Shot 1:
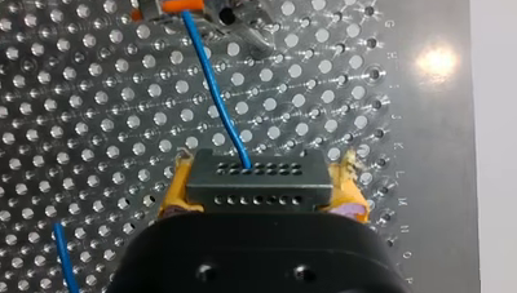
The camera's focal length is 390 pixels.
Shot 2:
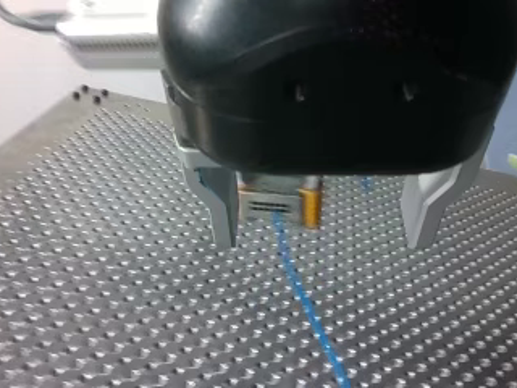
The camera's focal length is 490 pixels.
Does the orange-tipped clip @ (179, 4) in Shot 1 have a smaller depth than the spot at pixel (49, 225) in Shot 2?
yep
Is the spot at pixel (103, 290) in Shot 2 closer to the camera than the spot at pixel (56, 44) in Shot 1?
nope
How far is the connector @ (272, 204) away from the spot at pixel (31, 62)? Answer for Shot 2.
0.892 meters
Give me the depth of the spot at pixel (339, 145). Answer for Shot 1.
0.268 meters
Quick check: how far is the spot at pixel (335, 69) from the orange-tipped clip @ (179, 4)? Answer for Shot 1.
0.172 meters
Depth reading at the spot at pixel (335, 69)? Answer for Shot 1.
0.259 meters
